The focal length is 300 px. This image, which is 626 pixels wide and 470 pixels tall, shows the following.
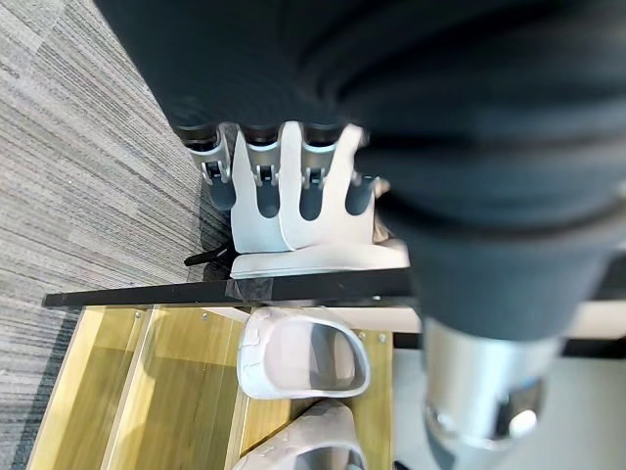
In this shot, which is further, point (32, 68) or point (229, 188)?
point (32, 68)

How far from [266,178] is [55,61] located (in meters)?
0.726

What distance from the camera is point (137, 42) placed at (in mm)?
64

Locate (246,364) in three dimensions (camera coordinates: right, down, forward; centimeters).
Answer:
(-7.1, 10.6, 29.8)

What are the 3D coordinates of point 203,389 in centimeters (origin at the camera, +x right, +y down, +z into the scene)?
(-18.6, 21.4, 49.1)

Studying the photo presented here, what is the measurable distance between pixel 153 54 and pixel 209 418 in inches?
21.67

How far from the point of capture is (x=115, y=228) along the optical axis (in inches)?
26.35

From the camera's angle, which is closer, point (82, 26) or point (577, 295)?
point (577, 295)

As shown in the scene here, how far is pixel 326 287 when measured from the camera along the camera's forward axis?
279 millimetres

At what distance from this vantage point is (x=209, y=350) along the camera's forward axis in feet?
1.661

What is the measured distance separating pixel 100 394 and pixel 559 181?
0.687 meters

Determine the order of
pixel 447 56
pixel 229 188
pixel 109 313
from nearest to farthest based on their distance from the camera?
1. pixel 447 56
2. pixel 229 188
3. pixel 109 313

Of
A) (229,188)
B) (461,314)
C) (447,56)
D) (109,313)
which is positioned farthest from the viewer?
(109,313)

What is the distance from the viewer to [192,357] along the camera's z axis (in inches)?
18.76

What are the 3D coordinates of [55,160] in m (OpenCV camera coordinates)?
(-0.508, -0.183, 0.582)

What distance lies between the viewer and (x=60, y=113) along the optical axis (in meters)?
0.593

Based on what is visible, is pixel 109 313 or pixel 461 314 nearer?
pixel 461 314

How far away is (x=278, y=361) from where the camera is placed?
33.6 centimetres

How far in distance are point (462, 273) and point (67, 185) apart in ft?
2.498

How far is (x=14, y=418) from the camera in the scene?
1.641ft

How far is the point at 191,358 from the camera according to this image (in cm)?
47.5

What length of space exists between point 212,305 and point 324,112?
31.2cm

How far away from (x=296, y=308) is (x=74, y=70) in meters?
0.701
